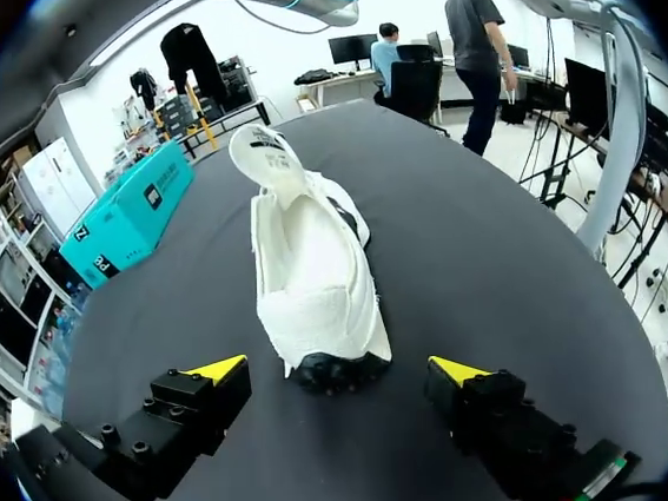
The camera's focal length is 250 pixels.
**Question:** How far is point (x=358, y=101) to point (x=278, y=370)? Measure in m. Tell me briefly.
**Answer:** Straight-line distance, point (x=358, y=101) to point (x=278, y=370): 0.989 m.

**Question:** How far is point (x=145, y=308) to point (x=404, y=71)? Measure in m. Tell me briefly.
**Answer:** Straight-line distance, point (x=145, y=308) to point (x=404, y=71): 2.124 m.

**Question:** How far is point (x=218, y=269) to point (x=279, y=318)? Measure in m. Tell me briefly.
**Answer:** Straight-line distance, point (x=218, y=269) to point (x=279, y=318): 0.247 m.

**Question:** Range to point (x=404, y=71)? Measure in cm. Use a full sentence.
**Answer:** The distance between the lens and point (x=404, y=71) is 153.5 cm.

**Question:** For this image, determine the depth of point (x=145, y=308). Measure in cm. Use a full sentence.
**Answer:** The z-distance from the camera to point (x=145, y=308) is 31.3 cm.

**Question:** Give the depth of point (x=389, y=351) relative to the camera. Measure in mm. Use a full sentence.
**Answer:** The camera sees point (x=389, y=351) at a depth of 194 mm.

